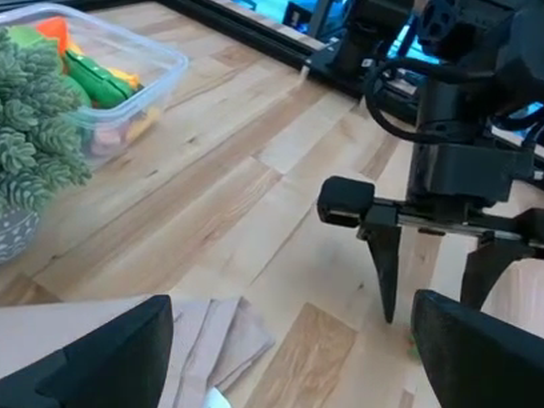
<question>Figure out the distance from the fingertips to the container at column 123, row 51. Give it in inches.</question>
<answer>about 17 in</answer>
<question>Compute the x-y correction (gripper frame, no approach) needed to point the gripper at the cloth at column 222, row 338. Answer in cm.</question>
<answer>3 cm to the left, 10 cm down</answer>
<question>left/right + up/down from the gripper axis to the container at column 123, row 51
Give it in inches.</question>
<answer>6 in to the left, 3 in up</answer>
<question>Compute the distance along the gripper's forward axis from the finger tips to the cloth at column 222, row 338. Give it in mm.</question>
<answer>about 135 mm</answer>
